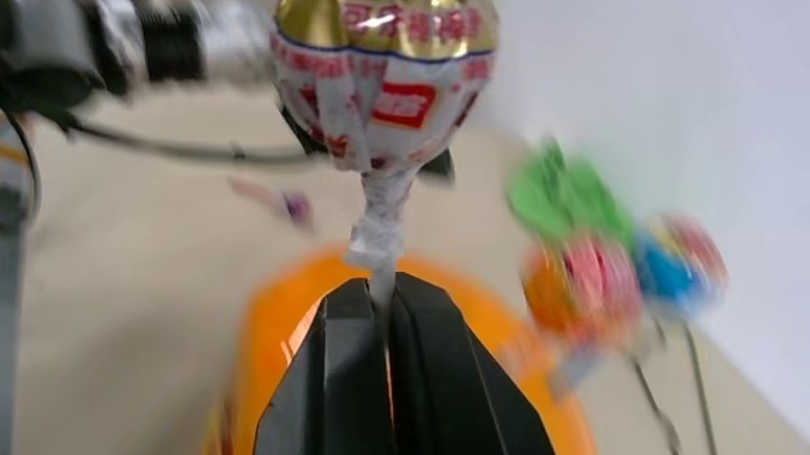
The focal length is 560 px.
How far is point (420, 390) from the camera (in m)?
0.066
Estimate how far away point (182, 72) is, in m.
0.339
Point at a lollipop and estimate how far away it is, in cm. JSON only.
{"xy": [385, 31], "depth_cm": 8.5}
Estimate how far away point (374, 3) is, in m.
0.086
